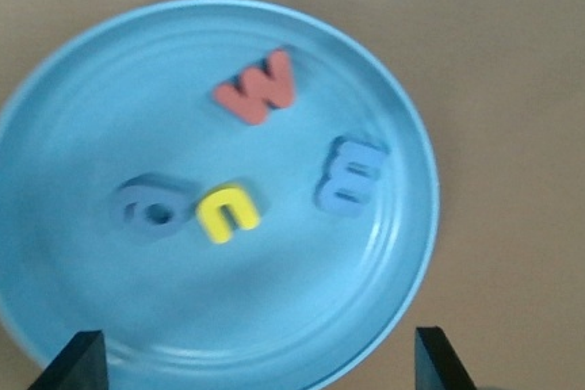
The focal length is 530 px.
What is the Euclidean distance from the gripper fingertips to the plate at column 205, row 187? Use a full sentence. The separation between the fingertips and the plate at column 205, row 187 measures 9.3 cm.
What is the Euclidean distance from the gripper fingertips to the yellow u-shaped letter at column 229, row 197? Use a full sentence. The separation between the fingertips and the yellow u-shaped letter at column 229, row 197 measures 8.6 cm.
